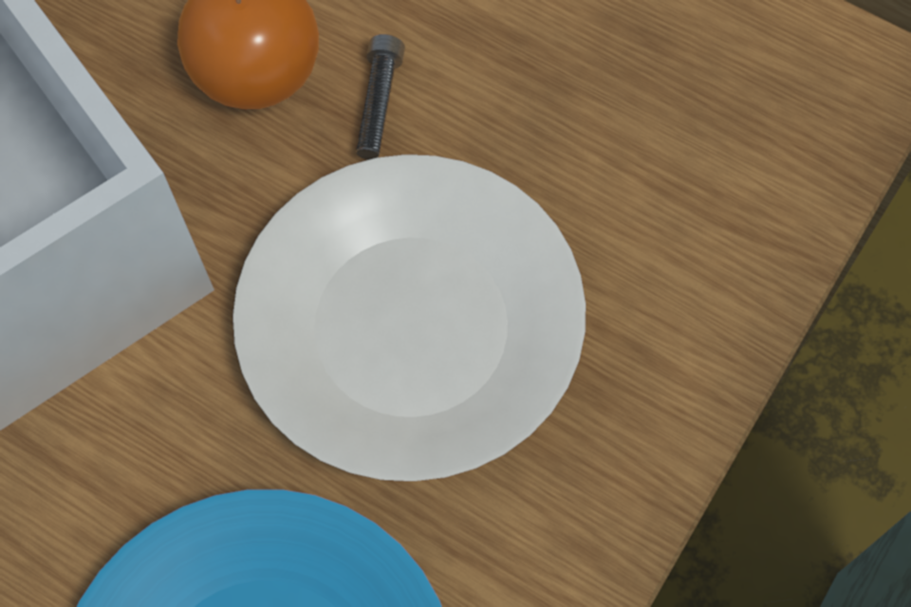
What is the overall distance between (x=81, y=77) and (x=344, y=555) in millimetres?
232

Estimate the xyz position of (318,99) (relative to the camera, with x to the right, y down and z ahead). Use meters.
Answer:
(-0.070, -0.104, 0.714)

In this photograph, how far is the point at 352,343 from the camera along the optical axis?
2.159 feet

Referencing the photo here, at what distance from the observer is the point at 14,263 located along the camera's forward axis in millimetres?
549

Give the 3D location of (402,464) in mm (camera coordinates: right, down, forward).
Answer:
(-23, 71, 619)

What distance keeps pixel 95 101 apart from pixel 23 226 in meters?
0.13

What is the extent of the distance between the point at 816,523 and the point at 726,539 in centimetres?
10.3

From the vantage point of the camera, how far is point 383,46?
704 mm

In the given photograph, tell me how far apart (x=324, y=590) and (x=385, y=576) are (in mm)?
30

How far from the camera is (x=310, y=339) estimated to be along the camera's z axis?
0.66 metres

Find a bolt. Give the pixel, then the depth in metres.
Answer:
(378, 92), 0.698 metres

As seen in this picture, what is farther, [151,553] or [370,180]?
[370,180]

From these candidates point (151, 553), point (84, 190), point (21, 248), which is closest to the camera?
point (21, 248)

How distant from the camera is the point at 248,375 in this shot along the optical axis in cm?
63.3

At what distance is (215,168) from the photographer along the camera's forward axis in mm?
699

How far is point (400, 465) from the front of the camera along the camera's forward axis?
619mm

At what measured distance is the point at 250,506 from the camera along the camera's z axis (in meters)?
0.61

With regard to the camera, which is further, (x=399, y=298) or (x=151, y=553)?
(x=399, y=298)
